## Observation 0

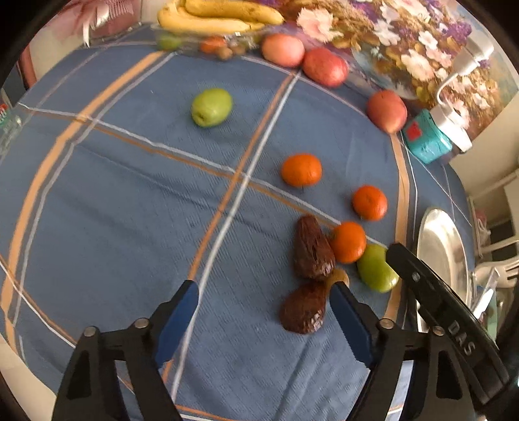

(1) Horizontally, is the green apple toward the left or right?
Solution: right
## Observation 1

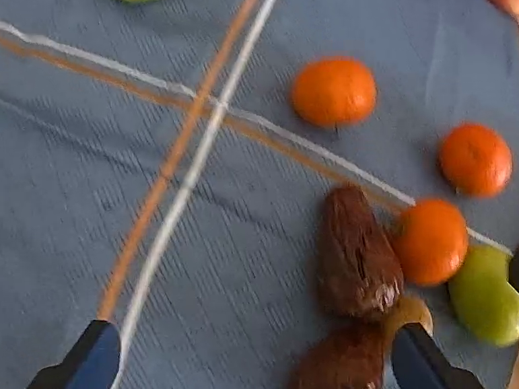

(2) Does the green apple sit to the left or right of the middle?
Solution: right
